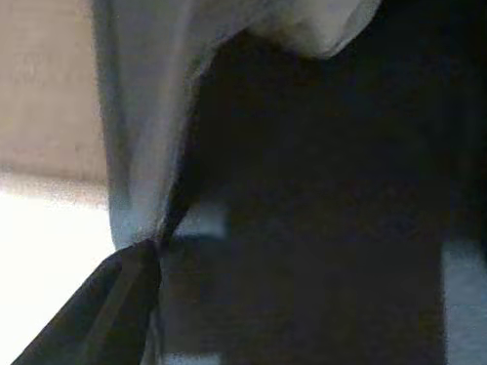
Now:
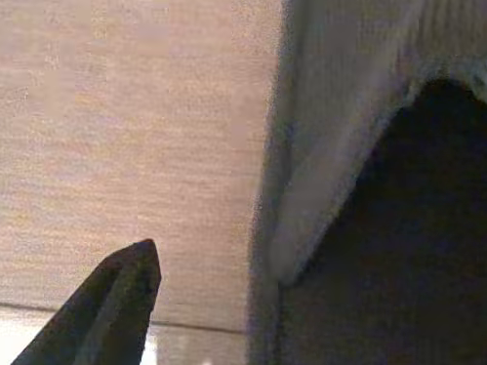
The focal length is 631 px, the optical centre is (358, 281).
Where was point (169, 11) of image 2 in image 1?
out of view
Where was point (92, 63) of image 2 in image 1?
out of view
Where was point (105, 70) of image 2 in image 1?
out of view
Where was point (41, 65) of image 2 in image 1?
out of view
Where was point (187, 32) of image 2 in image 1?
out of view
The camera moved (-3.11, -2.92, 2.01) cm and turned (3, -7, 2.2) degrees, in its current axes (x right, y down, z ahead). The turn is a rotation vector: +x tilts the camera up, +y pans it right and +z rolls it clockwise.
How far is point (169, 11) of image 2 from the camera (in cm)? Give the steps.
Same point in image 1: out of view, so can't triangulate
Estimated depth ≈ 17.1 cm
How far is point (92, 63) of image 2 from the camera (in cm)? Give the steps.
Same point in image 1: out of view, so can't triangulate
Estimated depth ≈ 16.7 cm
